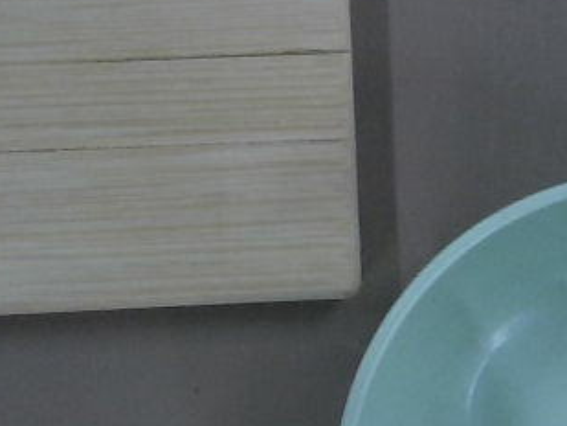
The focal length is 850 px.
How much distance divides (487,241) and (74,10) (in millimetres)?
119

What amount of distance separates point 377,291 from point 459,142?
0.05m

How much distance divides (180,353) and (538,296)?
0.10 m

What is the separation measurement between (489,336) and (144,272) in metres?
0.10

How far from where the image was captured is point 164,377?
0.772 ft

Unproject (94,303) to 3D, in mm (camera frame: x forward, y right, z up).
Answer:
(222, -49, -23)

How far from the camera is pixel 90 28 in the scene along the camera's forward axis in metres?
0.22

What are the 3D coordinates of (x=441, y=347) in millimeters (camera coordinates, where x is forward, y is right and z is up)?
(225, 42, -35)

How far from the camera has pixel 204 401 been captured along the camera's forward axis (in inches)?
9.27

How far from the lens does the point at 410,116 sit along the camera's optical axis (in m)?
0.23

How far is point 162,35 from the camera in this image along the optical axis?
21.9 cm

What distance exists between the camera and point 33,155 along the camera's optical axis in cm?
22.0

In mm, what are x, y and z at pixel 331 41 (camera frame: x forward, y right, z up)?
(219, 12, 44)

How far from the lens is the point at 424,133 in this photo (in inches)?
9.22

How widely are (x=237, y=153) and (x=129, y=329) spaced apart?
0.06 metres

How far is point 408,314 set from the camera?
182 mm

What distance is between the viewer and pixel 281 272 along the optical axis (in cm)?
22.1

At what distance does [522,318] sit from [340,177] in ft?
0.21
